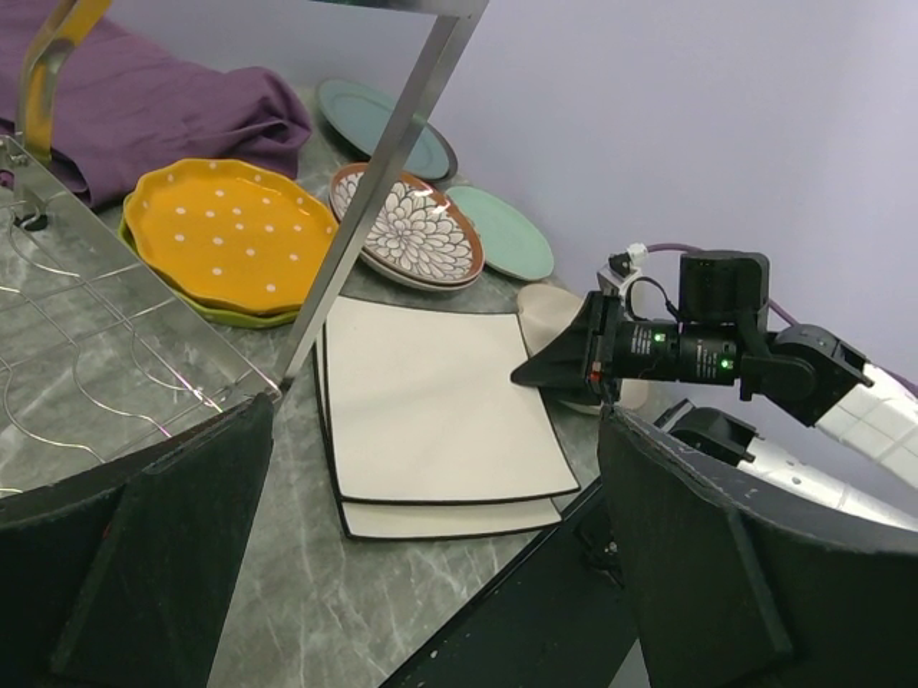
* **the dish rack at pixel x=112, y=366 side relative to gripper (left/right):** Left.
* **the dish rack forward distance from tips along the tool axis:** 17.0 cm.
